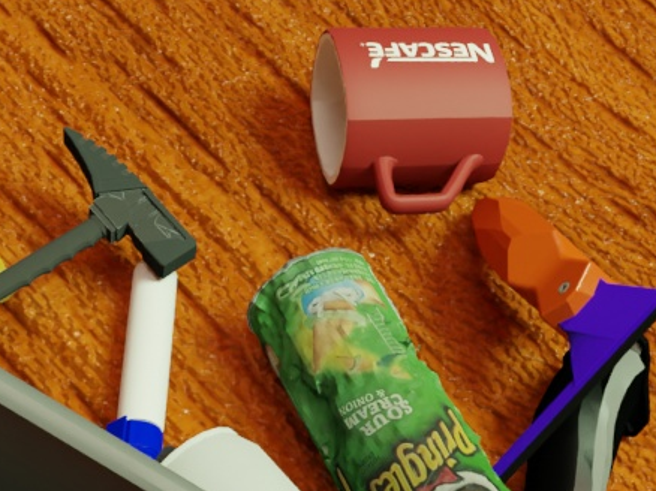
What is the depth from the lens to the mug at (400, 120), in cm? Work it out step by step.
Edge pixels: (311, 118), (511, 118)
Actual size across the line of sight ≈ 11.5 cm
Size in the image = 511 - 311 = 200 px
Focal length ≈ 1370 px
Depth = focal length × actual size / size in the image = 1370 × 11.5 / 200 = 78.8 cm
